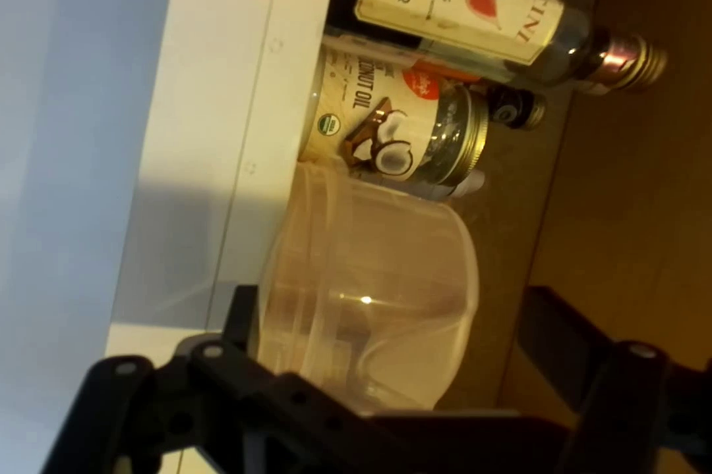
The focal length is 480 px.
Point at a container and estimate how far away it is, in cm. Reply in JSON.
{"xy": [370, 284], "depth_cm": 17.3}
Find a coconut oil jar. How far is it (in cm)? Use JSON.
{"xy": [397, 124], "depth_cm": 30.5}
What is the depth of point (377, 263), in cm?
17.5
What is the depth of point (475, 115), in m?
0.32
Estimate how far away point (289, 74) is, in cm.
15.7
